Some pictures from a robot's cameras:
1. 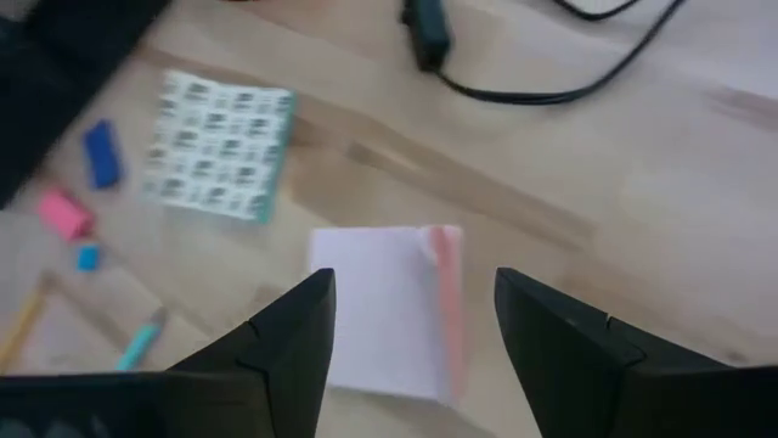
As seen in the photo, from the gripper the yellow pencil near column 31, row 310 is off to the left.
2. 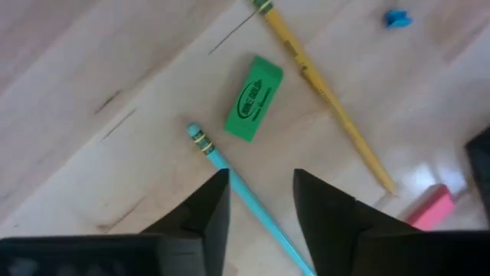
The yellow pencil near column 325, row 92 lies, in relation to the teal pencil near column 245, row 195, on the right side of it in the image.
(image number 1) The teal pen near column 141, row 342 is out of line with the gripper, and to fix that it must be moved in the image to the right.
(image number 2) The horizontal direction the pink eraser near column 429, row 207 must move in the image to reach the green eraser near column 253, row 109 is left.
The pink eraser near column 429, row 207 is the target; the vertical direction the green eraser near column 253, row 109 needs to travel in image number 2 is down.
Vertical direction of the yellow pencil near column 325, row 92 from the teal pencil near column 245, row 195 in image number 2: up
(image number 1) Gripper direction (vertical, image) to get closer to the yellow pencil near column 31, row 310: down.
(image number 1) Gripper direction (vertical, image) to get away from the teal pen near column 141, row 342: up.
